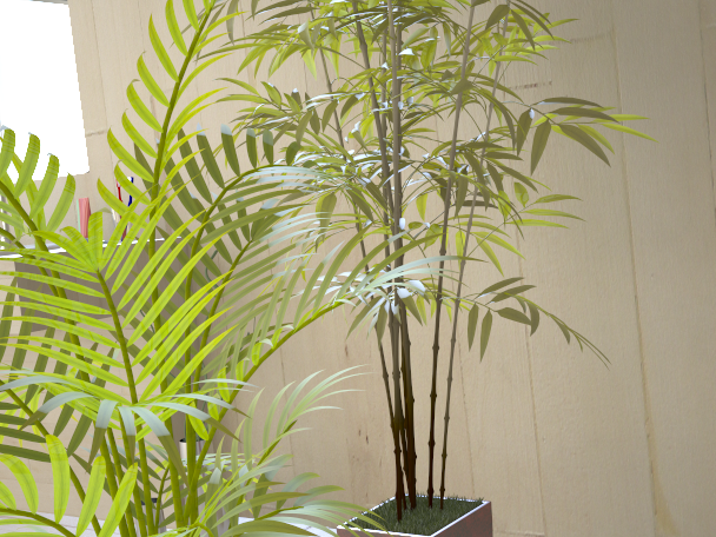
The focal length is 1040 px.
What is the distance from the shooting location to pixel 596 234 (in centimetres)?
215

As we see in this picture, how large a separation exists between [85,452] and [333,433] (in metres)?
0.81

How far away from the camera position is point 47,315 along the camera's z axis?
252 centimetres

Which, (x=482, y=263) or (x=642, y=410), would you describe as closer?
(x=642, y=410)

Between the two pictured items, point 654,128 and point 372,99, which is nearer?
point 372,99

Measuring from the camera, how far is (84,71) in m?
3.05

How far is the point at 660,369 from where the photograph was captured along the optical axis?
2.10 metres

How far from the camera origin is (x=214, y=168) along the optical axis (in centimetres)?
141

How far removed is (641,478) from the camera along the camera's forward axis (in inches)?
84.7

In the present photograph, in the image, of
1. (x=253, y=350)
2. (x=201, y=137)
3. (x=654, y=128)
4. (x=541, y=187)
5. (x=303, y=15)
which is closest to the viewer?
(x=253, y=350)

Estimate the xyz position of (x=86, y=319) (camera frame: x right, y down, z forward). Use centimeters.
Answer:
(-28, 5, 112)

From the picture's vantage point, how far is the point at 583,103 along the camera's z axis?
1.65 metres

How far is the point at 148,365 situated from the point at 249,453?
239mm

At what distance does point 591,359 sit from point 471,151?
624mm

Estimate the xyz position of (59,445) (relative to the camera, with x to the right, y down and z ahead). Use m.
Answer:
(-0.30, 0.18, 1.07)

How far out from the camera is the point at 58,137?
3.16m

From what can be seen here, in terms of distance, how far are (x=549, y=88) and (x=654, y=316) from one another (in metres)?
0.53

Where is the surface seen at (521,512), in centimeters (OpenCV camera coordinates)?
(37, 55, 234)

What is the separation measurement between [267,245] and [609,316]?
97cm

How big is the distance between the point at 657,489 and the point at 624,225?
1.83 ft

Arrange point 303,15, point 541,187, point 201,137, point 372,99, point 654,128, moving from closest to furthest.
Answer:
point 201,137 → point 372,99 → point 654,128 → point 541,187 → point 303,15

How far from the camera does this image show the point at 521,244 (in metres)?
2.26
